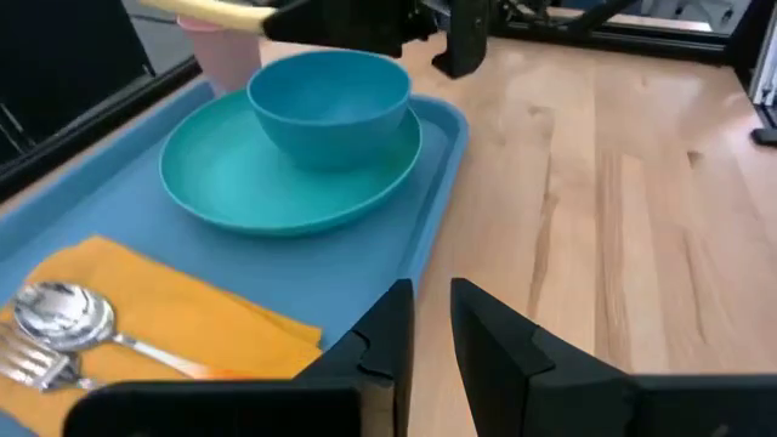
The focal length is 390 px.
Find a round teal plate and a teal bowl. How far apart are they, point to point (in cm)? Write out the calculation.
Round teal plate: at (231, 182), depth ≈ 37.6 cm
Teal bowl: at (330, 103), depth ≈ 41.7 cm
Offset in the image plane ≈ 12.5 cm
Depth offset = 41.7 − 37.6 = 4.1 cm
Total distance = √(offset in the image plane² + depth offset²) = √(12.5² + 4.1²) = 13.2 cm
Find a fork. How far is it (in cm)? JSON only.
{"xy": [29, 362], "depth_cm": 23.9}
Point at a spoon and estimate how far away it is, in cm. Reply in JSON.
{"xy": [61, 312], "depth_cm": 26.1}
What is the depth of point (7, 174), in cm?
37.5
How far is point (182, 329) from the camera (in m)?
0.264
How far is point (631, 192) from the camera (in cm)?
38.0
